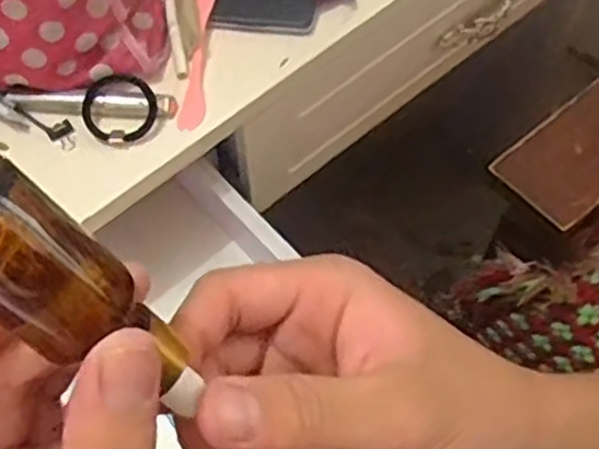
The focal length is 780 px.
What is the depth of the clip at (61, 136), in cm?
57.7
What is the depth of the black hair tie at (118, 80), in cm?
56.8
